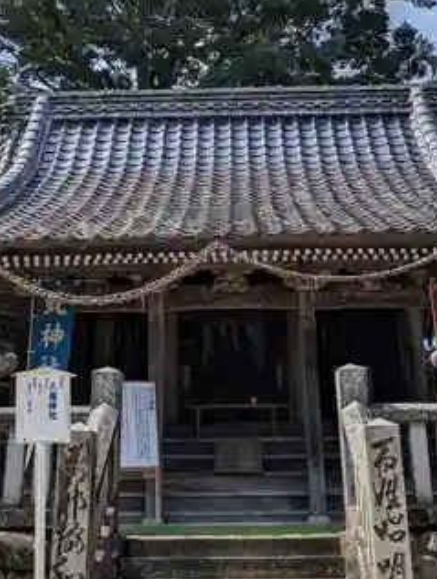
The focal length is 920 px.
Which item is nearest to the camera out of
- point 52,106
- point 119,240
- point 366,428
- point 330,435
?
point 366,428

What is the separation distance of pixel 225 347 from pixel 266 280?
1.76m

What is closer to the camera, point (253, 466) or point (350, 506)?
point (350, 506)

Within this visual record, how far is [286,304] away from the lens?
12.9m

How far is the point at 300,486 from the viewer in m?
12.5

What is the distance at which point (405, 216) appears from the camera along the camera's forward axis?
11.9 metres

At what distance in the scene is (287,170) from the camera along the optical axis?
15022 millimetres

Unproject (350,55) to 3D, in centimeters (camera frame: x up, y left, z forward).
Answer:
(670, -378, 2572)

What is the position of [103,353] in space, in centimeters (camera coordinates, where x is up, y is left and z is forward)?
(-92, 171, 1386)

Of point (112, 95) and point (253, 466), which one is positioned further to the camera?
point (112, 95)

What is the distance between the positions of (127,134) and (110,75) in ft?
29.3

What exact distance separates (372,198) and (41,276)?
15.7 ft

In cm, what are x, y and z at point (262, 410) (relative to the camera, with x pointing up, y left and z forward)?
(-171, -63, 1373)

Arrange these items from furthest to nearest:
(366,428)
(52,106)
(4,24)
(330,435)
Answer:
(4,24)
(52,106)
(330,435)
(366,428)

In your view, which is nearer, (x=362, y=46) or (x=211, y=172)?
(x=211, y=172)

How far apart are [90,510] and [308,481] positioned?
4734 millimetres

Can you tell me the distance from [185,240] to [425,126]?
20.7 ft

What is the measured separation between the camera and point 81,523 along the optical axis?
787 cm

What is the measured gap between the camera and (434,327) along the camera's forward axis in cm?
1291

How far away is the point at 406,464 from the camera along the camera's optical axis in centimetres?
898

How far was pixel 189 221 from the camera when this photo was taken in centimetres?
1201

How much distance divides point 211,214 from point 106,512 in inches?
182

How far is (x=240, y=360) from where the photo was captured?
14.2m
